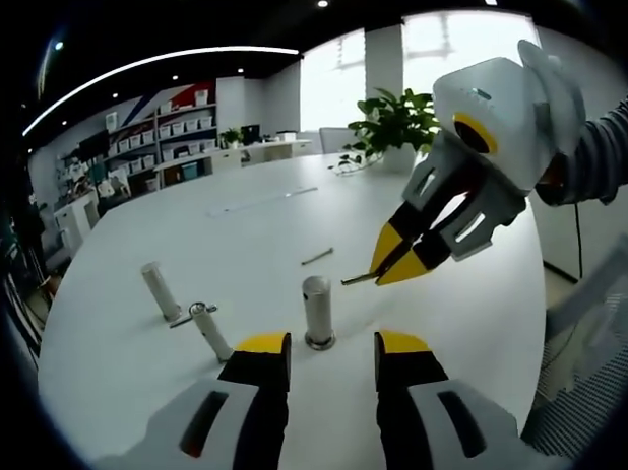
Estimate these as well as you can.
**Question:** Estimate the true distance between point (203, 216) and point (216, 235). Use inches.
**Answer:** About 4.8 in apart.

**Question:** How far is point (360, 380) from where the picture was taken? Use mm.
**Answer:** Roughly 132 mm.

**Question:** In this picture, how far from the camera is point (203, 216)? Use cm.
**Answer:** Estimated at 43.9 cm.

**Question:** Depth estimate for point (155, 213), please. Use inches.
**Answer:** About 19.5 in from the camera.

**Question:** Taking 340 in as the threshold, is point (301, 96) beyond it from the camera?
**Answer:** No.

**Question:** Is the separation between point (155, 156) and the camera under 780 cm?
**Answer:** Yes.

